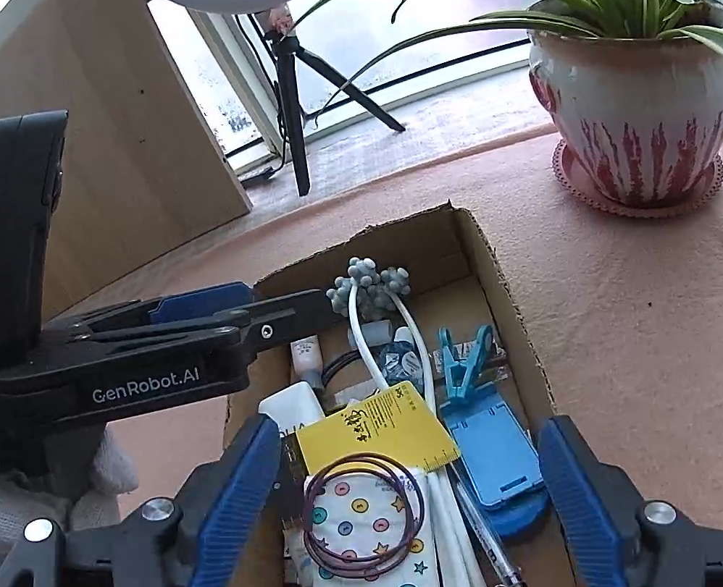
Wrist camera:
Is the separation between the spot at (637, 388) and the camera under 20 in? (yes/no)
yes

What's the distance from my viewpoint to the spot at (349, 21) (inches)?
22.9 in

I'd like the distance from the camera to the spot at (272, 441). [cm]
10.9 cm

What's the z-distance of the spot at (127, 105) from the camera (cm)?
43.3 cm

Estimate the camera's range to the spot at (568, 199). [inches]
12.2 in

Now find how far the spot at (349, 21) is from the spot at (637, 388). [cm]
61.9 cm

